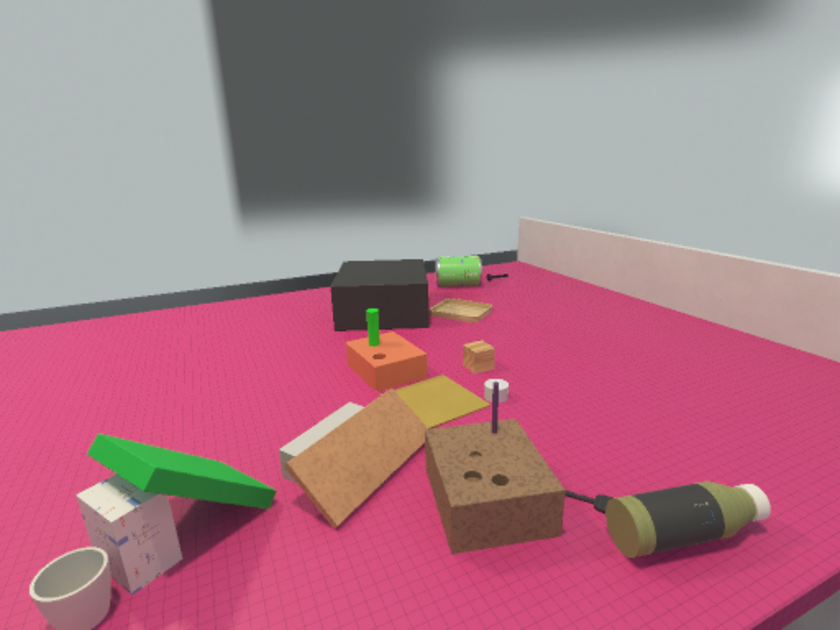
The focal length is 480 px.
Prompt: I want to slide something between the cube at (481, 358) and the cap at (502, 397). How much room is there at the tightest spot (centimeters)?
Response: ~6.0 centimeters

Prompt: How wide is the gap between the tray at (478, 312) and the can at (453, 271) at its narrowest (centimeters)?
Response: ~11.1 centimeters

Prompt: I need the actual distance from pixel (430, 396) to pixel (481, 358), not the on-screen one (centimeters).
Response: ~11.2 centimeters

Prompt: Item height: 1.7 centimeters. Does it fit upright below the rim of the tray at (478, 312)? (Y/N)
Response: N

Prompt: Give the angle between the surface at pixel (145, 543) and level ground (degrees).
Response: ~90°

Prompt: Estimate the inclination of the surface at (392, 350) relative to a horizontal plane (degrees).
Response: ~1°

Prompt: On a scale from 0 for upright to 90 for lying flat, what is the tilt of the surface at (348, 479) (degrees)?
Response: ~51°

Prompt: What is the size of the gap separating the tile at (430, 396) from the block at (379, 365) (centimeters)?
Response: ~0.9 centimeters

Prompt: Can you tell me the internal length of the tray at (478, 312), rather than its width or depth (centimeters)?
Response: ~10.5 centimeters

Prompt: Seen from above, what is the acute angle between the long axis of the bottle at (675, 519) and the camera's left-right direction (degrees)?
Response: ~12°

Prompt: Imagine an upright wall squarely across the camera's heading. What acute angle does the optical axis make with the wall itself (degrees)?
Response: ~71°

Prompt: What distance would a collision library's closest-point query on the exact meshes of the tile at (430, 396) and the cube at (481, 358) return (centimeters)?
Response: ~4.4 centimeters

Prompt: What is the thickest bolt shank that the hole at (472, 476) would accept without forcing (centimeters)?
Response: ~1.6 centimeters

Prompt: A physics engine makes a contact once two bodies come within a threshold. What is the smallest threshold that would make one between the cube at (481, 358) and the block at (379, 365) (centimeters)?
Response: ~6.9 centimeters

